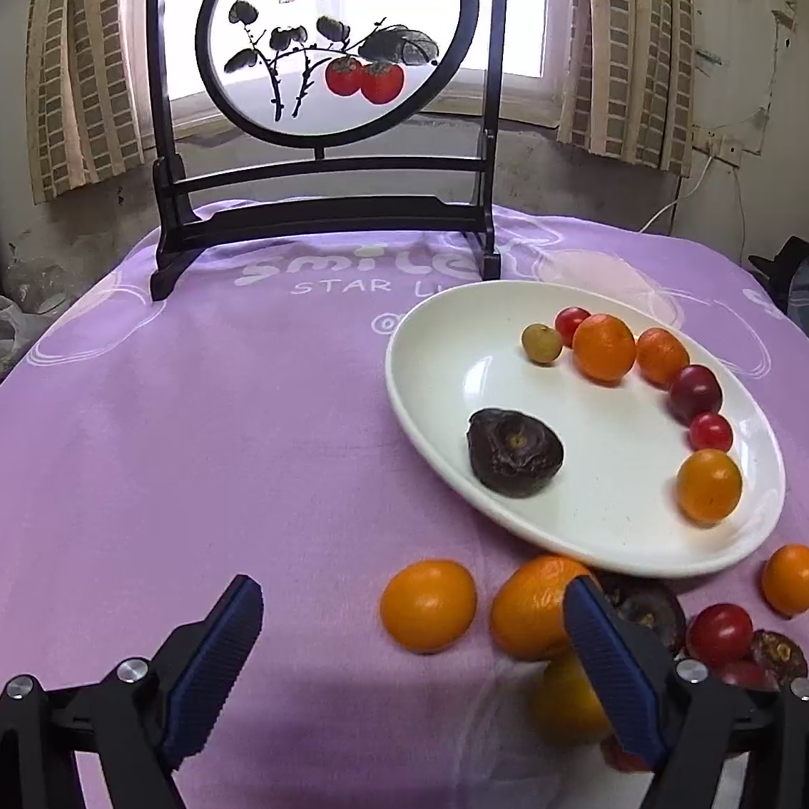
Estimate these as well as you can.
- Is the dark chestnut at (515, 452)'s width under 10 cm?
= yes
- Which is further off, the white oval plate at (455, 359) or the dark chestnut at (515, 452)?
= white oval plate
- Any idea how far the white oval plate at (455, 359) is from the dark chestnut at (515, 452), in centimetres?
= 10
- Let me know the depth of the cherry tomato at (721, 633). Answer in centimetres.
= 14
